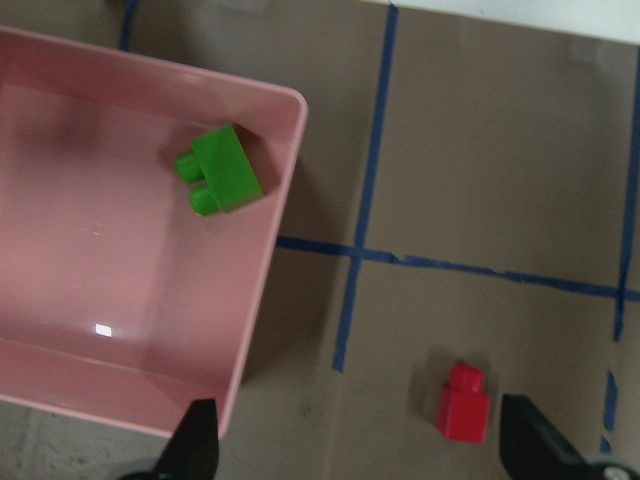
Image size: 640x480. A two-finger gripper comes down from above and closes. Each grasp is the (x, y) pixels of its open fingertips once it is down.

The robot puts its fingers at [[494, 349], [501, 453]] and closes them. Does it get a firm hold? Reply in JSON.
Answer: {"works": false, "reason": "misses"}

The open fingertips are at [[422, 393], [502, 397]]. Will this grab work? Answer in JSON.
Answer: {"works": true}

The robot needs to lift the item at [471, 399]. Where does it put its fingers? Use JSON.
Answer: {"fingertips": [[428, 396], [494, 404]]}

